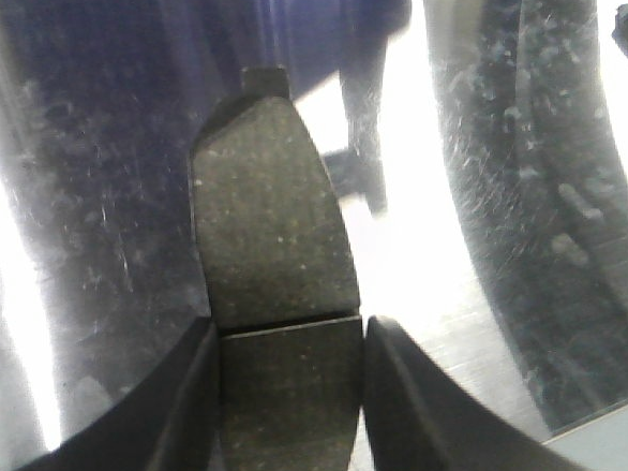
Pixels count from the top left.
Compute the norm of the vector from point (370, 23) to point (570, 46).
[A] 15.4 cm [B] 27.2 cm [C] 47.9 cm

A

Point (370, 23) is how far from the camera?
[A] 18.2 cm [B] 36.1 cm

B

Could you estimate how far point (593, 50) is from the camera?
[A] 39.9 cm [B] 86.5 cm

A

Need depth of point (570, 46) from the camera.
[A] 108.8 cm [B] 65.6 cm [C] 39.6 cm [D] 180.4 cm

C

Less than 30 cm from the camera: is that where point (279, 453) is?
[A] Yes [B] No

A

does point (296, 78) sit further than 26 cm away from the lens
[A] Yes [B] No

A

